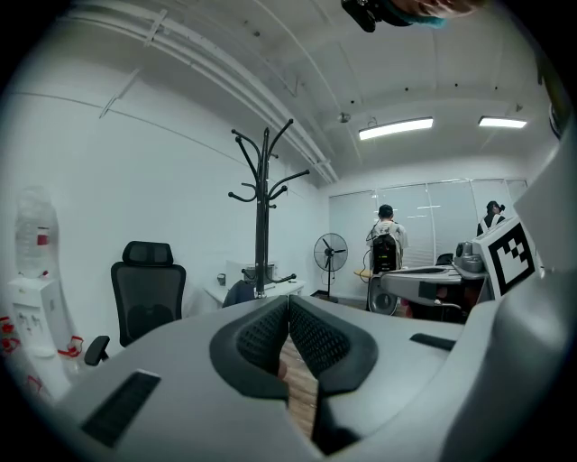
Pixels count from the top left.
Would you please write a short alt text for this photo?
Wide-angle gripper view of a white office
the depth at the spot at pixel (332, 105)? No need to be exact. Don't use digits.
seven feet
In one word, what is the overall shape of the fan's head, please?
Round
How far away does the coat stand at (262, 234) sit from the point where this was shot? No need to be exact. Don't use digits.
two feet
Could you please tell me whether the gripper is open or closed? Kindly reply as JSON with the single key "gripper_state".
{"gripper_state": "open"}
